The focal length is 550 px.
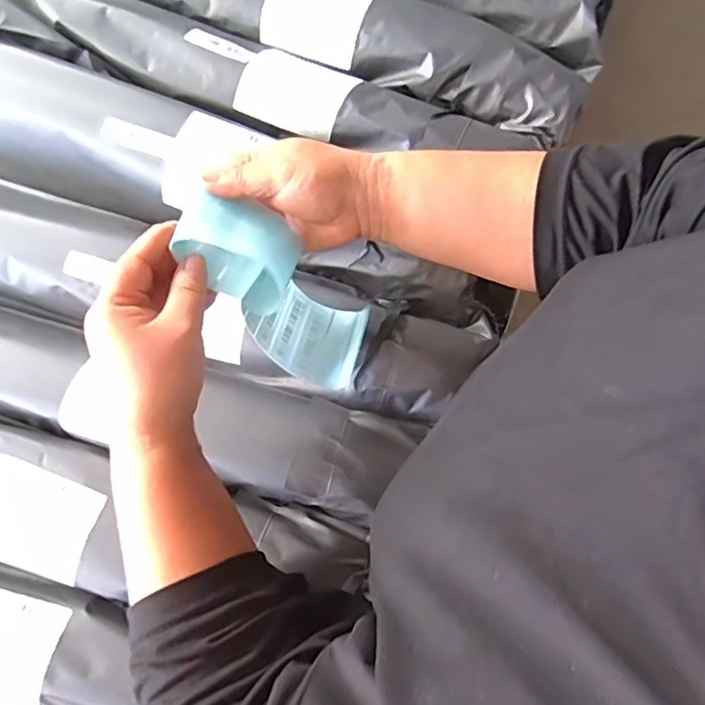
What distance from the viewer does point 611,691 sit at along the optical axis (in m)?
0.17

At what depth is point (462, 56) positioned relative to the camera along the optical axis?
53.8cm

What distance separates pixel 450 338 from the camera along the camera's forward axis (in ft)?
1.59

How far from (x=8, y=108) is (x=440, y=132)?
439 millimetres

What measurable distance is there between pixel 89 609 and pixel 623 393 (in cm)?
44.1

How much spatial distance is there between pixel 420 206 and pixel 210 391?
23.7cm

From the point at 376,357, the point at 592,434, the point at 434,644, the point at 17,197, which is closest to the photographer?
the point at 434,644

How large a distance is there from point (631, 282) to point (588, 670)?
7.44 inches

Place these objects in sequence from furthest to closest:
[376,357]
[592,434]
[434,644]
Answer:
1. [376,357]
2. [592,434]
3. [434,644]

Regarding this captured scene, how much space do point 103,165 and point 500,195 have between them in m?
0.40

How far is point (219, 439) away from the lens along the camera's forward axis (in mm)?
466

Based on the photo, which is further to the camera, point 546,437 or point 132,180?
point 132,180

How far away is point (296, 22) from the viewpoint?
567 millimetres

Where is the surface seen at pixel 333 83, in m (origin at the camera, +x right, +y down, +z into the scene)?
(-0.020, -0.274, 0.562)

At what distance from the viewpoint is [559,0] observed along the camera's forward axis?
58.1cm

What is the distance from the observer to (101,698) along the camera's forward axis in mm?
430

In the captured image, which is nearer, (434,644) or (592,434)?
(434,644)

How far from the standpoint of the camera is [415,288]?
1.639 feet

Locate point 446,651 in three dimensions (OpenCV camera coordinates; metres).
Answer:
(0.037, 0.118, 0.217)

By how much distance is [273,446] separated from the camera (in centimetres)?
46.7

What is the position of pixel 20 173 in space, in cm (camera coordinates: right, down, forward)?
(-35.5, -19.2, 58.9)

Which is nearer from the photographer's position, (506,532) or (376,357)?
(506,532)

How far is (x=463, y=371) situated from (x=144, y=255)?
271mm
